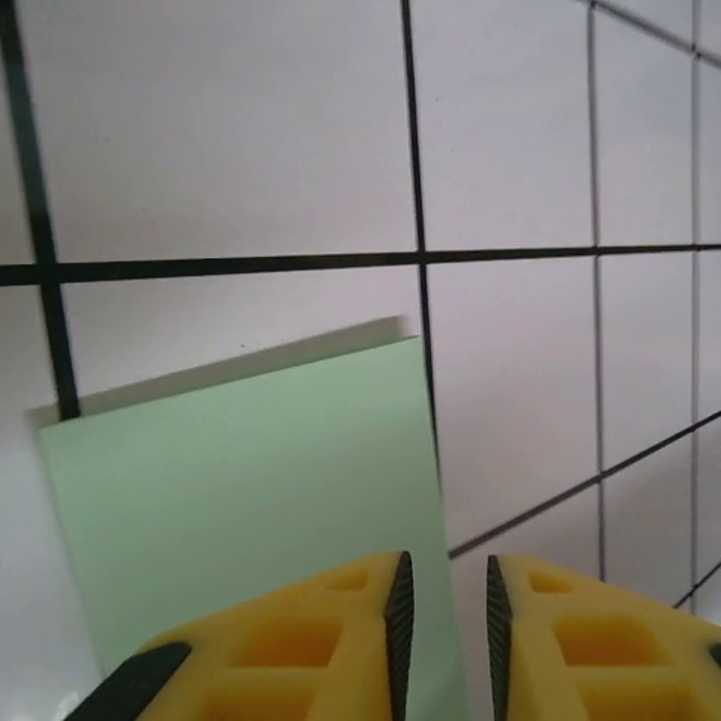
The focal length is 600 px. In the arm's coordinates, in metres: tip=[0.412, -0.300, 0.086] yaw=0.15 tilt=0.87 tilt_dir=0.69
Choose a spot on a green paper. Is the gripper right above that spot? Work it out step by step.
Green paper: at (206, 499)
Where the gripper would land: (232, 490)
Error right in the picture ≈ -0.006 m
Error up in the picture ≈ -0.001 m
Picture right, in the arm's axes = (cos(yaw), sin(yaw)) = (cos(0.15), sin(0.15)) = (0.989, 0.149)
Picture up, in the arm's axes = (-sin(yaw), cos(yaw)) = (-0.149, 0.989)
Move = error right × picture right + error up × picture up = -0.006 × (0.989, 0.149) + (-0.001) × (-0.149, 0.989) = (-0.006, -0.002) m
Target = tip + move = (0.412, -0.300) + (-0.006, -0.002) = (0.406, -0.302) m
Distance to move = √((-0.006)² + (-0.002)²) = 0.006 m
Lined up (within 0.02 m)? 0.006 < 0.02, so yes
